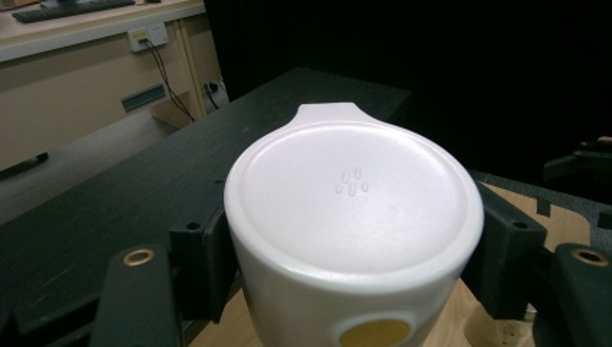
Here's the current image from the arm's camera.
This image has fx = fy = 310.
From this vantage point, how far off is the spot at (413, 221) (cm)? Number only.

7.2

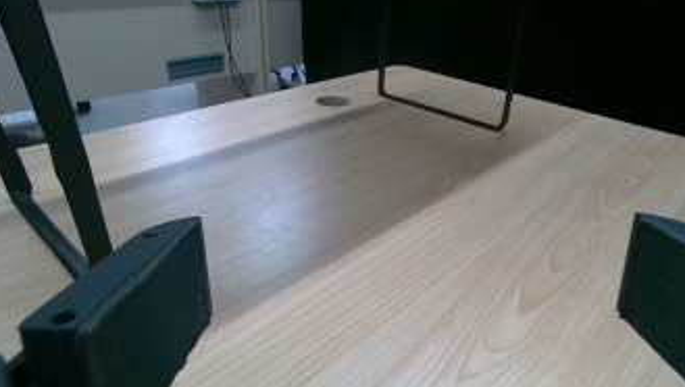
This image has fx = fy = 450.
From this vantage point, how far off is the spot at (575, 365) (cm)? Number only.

25.8

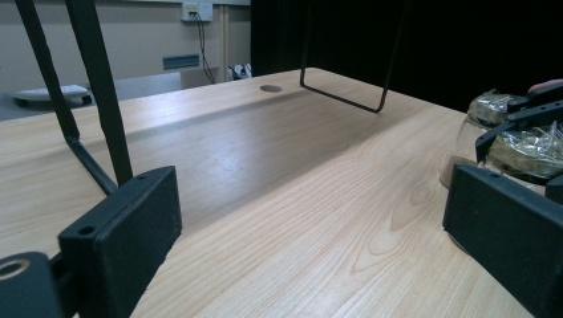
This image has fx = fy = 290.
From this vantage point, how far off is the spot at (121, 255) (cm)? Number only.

6.2

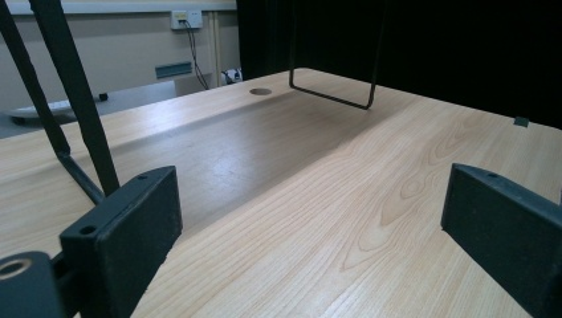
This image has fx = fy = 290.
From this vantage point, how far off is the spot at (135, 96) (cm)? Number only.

217.8

